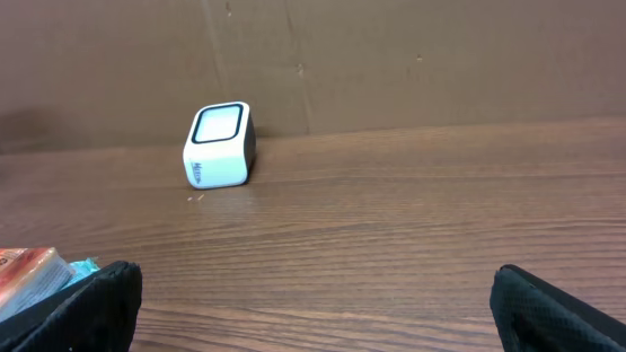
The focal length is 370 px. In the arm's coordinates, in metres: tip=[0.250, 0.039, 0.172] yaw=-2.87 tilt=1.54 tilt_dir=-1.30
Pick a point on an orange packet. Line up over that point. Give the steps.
Orange packet: at (21, 274)
Where the gripper would land: below the picture
Gap right in the picture ≈ -0.174 m
Gap up in the picture ≈ 0.079 m
Picture right, in the arm's axes = (cos(yaw), sin(yaw)) = (cos(-2.87), sin(-2.87)) = (-0.963, -0.268)
Picture up, in the arm's axes = (-sin(yaw), cos(yaw)) = (0.268, -0.963)
Move = gap right · picture right + gap up · picture up = -0.174 · (-0.963, -0.268) + 0.079 · (0.268, -0.963) = (0.189, -0.029) m
Target = tip + move = (0.250, 0.039) + (0.189, -0.029) = (0.439, 0.010) m
Length of the move = √(0.189² + (-0.029)²) = 0.191 m
Lined up to begin with (within 0.02 m)? 0.191 ≥ 0.02, so no
